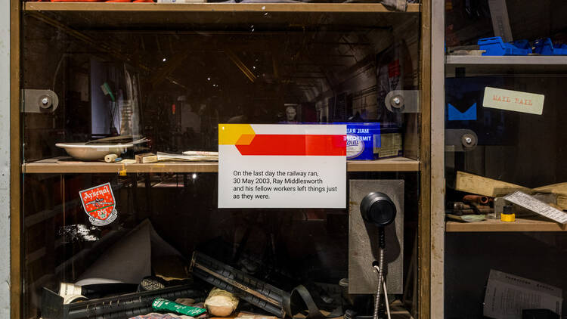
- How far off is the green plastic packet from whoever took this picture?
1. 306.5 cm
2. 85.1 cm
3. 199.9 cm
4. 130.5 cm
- 2
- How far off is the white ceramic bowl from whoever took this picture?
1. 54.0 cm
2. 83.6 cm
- 2
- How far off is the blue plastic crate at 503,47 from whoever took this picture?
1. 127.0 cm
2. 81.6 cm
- 2
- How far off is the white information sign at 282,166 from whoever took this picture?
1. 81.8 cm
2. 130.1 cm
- 1
